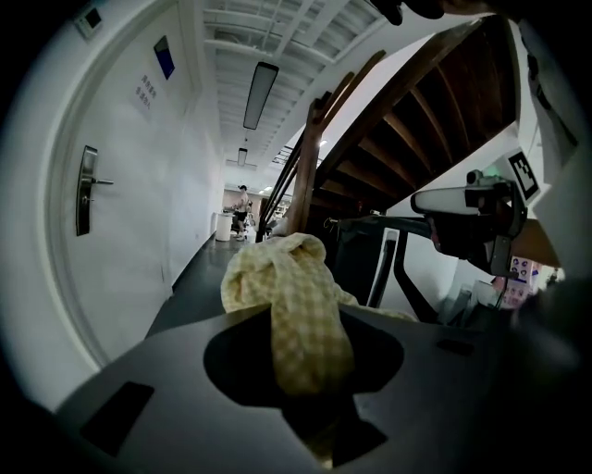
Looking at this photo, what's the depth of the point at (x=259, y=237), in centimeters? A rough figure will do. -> About 307 cm
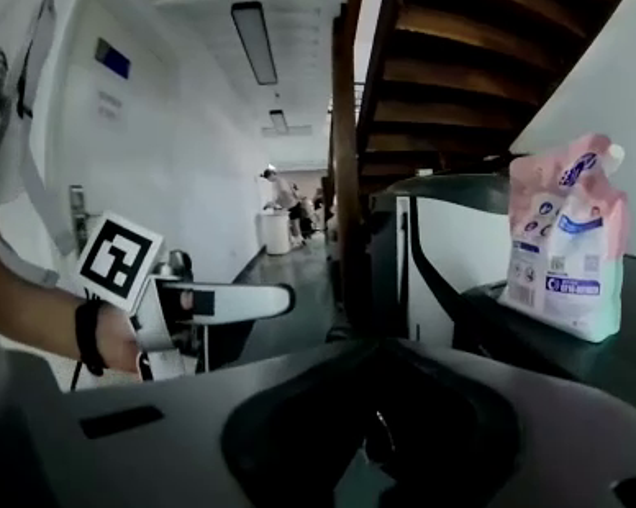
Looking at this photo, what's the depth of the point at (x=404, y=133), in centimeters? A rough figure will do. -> About 148 cm
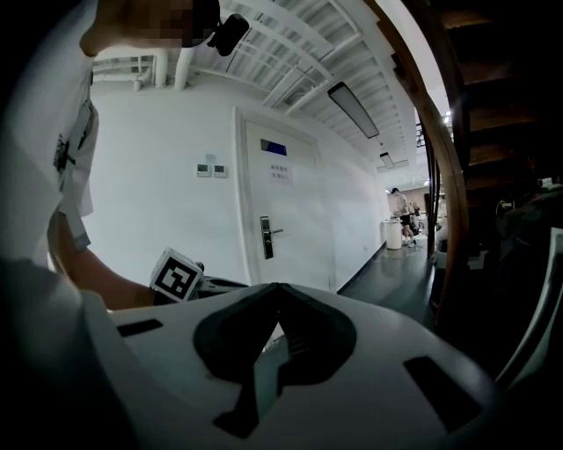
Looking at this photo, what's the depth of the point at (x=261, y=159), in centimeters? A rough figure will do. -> About 104 cm
